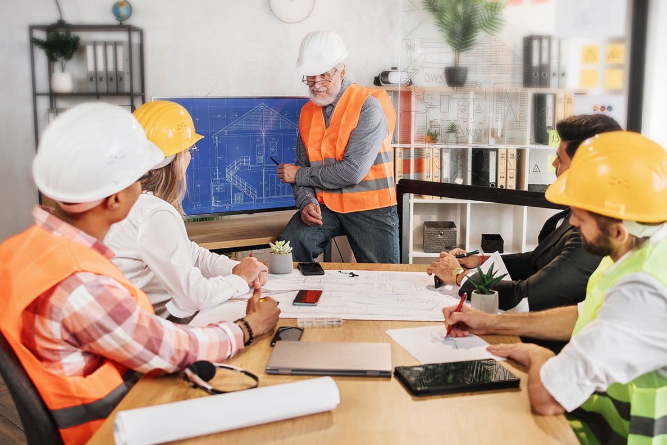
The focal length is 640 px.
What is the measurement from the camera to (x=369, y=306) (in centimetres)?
187

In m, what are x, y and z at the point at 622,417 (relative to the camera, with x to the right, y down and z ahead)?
(0.57, 0.39, 1.27)

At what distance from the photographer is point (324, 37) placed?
332 centimetres

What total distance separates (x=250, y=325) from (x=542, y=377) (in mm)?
695

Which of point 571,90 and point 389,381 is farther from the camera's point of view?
point 571,90

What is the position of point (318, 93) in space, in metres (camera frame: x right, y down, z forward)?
(-0.08, -0.69, 3.44)

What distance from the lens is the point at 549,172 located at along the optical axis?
311 cm

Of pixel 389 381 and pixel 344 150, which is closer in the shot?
pixel 389 381

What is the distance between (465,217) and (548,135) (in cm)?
124

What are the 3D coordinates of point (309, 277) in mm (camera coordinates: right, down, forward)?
(-83, 191, 2226)

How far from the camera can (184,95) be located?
14.7 ft

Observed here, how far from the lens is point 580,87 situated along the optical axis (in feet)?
9.76

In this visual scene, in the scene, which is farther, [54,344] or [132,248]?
[132,248]

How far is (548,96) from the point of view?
3020mm

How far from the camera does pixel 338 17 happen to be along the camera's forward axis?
4470 mm

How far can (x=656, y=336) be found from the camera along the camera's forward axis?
1.18 metres

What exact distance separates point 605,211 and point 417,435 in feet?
1.79

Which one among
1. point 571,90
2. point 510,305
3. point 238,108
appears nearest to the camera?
point 510,305

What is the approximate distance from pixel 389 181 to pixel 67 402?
2446 mm

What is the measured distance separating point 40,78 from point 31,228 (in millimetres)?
3641

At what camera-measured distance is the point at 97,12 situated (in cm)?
443

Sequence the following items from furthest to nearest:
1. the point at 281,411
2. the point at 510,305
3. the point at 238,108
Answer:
1. the point at 238,108
2. the point at 510,305
3. the point at 281,411

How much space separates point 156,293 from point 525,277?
1.34 meters
